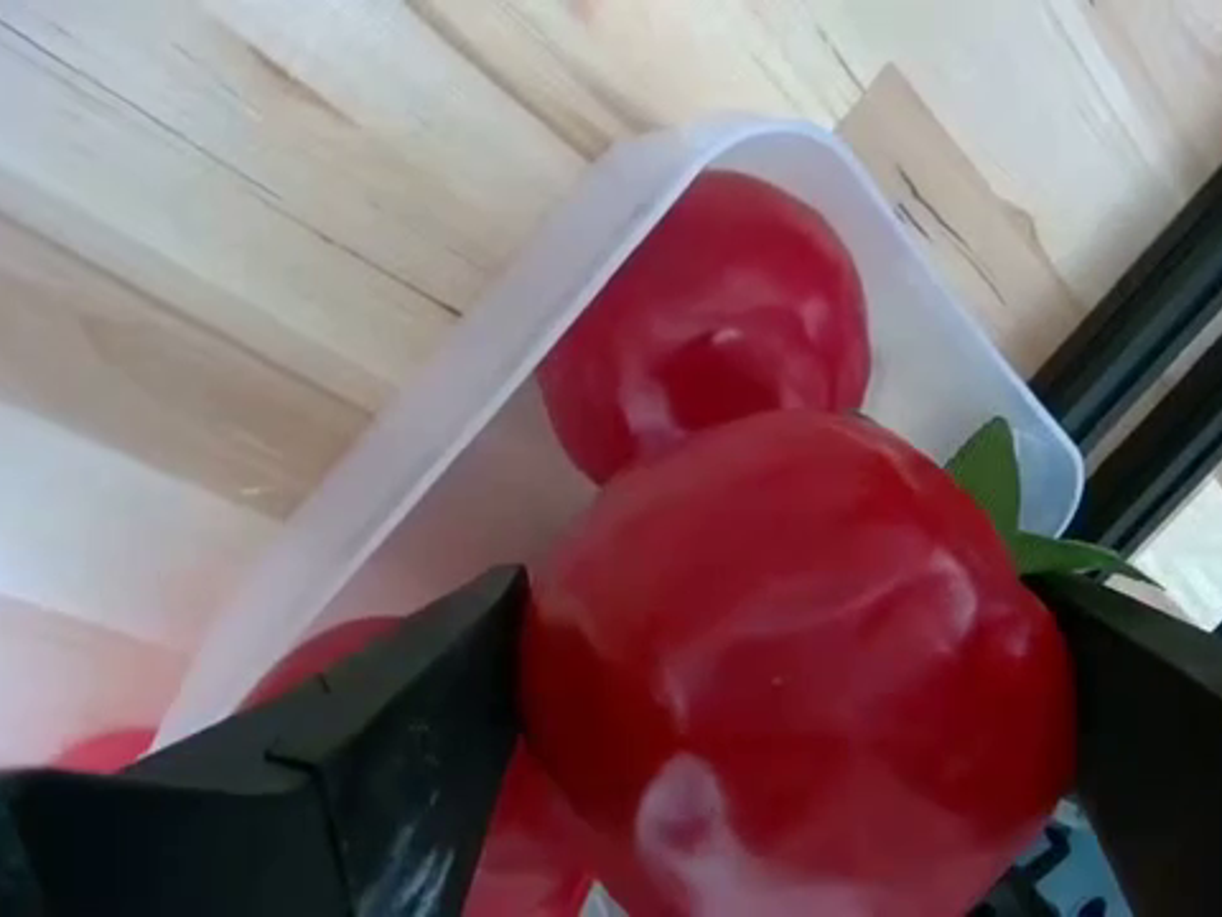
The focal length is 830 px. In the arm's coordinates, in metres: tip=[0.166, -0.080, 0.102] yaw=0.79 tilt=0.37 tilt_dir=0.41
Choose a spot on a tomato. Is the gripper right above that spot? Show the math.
Tomato: pixel (798, 668)
Going straight down, the gripper lands at: (778, 603)
Gap right in the picture ≈ -0.011 m, ignoring height (the point only appears right of the landing spot because of the viewpoint)
Gap up in the picture ≈ 0.014 m, ignoring height (the point only appears below the landing spot because of the viewpoint)
Picture right, in the arm's axes = (cos(yaw), sin(yaw)) = (cos(0.79), sin(0.79)) = (0.704, 0.710)
Picture up, in the arm's axes = (-sin(yaw), cos(yaw)) = (-0.710, 0.704)
Move = gap right × picture right + gap up × picture up = -0.011 × (0.704, 0.710) + 0.014 × (-0.710, 0.704) = (-0.018, 0.002) m
Goal = tip + move = (0.166, -0.080) + (-0.018, 0.002) = (0.148, -0.078) m
Distance to move = √((-0.018)² + 0.002²) = 0.018 m
Lined up (within 0.02 m)? 0.018 < 0.02, so yes
